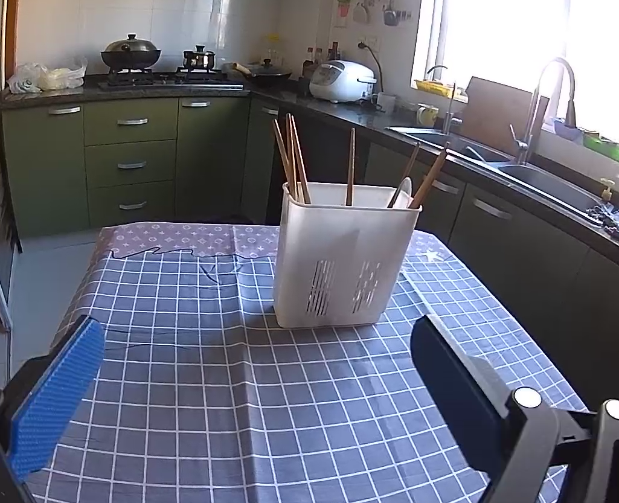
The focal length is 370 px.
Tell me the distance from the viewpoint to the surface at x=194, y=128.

Approx. 1.74 meters.

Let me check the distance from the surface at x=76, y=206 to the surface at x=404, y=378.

Approx. 1.76 meters.

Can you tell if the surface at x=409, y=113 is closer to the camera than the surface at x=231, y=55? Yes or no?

Yes.

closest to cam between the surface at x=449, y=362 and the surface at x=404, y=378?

The surface at x=449, y=362.

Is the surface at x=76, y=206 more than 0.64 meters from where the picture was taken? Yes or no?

Yes.

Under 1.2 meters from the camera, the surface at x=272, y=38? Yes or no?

No.

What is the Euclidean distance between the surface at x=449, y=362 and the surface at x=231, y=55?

Approx. 2.50 meters.

